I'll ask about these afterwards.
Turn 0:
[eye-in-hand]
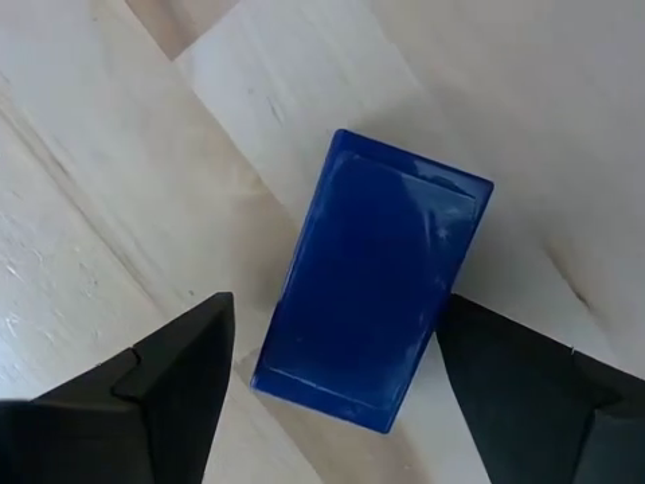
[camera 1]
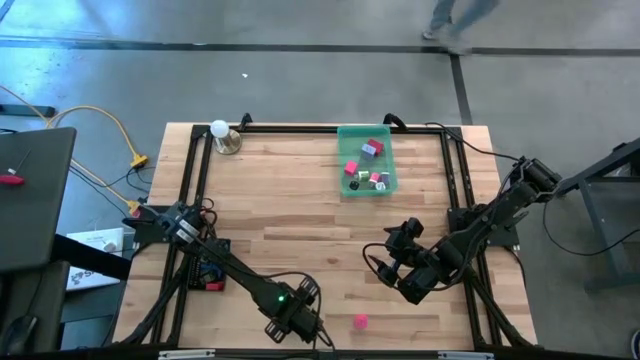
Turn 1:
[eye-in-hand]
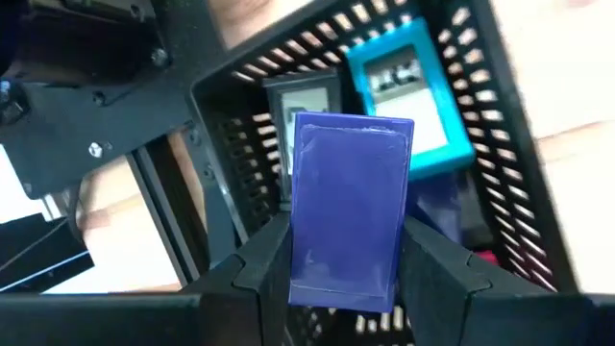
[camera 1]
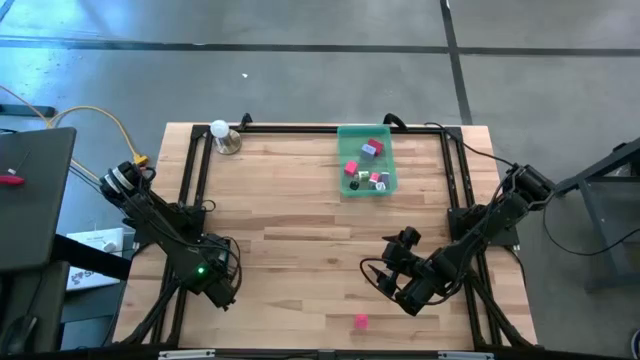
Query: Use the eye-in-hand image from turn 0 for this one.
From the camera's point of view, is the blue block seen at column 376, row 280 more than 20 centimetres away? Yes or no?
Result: No
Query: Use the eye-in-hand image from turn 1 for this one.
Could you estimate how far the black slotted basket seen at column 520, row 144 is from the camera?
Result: 9.4 centimetres
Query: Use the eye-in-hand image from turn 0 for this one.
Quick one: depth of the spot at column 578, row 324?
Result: 10.6 centimetres
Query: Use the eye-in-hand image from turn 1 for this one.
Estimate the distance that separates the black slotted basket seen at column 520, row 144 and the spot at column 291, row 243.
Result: 7.6 centimetres
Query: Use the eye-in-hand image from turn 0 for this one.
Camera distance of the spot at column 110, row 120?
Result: 10.2 centimetres
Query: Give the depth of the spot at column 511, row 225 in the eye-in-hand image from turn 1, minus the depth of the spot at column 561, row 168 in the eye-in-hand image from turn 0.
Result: 2.5 centimetres
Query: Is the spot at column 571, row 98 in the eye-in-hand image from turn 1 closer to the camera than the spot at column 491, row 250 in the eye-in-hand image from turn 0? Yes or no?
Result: No
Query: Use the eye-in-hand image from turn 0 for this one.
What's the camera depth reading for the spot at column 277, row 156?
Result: 10.2 centimetres
